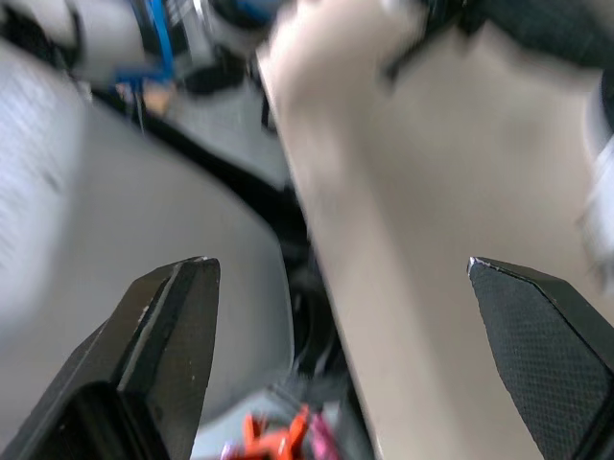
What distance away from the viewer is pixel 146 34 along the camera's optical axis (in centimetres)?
28.0

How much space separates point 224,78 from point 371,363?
0.867 feet

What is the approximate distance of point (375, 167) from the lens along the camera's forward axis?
253 mm

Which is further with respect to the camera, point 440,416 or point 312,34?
point 312,34

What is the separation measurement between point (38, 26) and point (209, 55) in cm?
11.6

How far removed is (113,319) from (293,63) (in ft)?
1.139

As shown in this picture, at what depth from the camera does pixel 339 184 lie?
0.898 ft

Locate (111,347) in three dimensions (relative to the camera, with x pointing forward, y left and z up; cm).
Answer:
(6.1, 3.2, -1.9)

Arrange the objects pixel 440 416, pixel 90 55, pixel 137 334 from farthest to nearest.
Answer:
pixel 90 55
pixel 440 416
pixel 137 334

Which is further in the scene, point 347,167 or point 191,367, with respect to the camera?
point 347,167

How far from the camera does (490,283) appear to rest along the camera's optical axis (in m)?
0.091

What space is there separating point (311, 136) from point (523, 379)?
10.37 inches

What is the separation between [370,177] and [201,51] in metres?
0.178

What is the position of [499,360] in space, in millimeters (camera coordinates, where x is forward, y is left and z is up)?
(89, -46, -31)

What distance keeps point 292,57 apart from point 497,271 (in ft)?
1.112

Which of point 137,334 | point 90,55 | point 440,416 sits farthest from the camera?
point 90,55

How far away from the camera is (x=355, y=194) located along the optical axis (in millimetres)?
260

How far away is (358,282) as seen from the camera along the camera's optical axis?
0.237m

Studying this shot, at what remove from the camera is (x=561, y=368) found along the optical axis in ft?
0.216

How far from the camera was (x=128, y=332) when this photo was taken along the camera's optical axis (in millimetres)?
64

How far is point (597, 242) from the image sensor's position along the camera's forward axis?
150 millimetres

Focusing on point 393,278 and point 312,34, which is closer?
point 393,278

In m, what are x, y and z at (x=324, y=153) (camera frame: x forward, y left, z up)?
(0.295, -0.013, 0.062)
